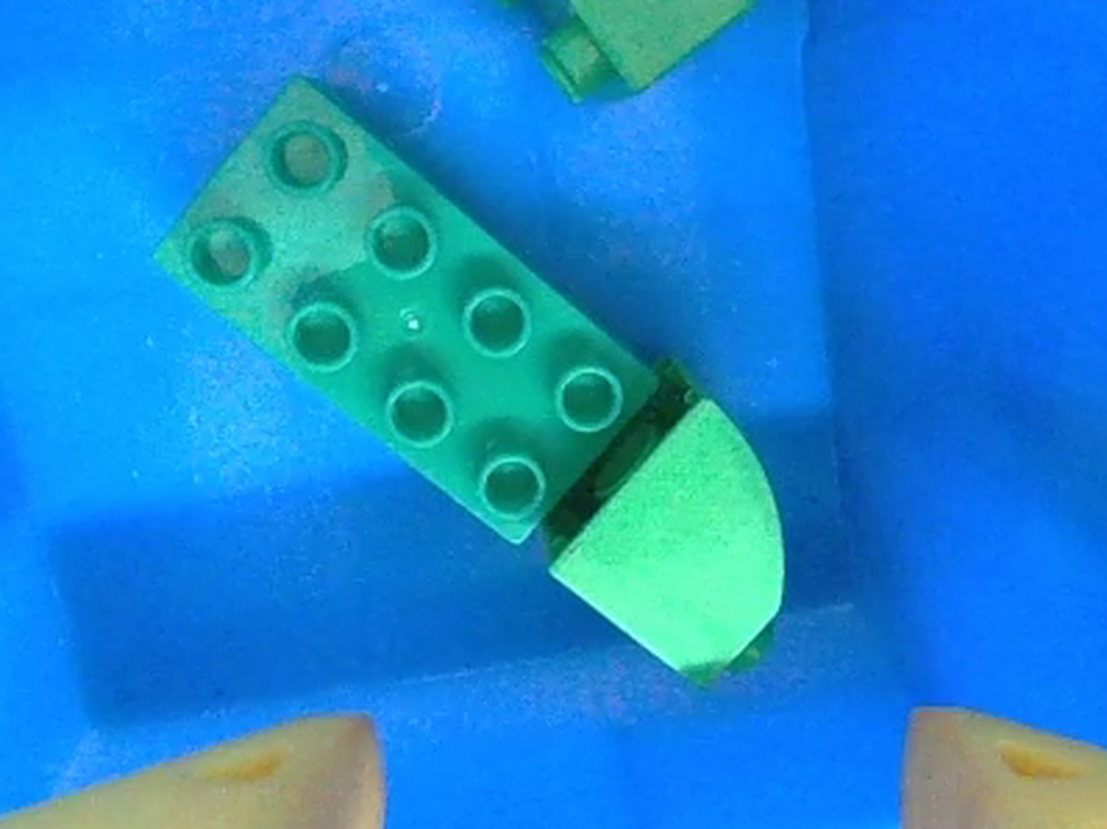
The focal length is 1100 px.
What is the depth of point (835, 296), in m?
0.17
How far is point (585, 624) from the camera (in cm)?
17.9
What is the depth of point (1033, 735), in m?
0.08
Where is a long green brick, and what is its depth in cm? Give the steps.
Location: (315, 237)
Endpoints: (225, 165), (585, 468)
Size in pixels = sqrt((585 - 225)^2 + (468 - 165)^2) = 471 px
Actual size ≈ 6.2 cm
Distance = focal length * actual size / size in pixels = 1100 * 6.2 / 471 = 14.5 cm
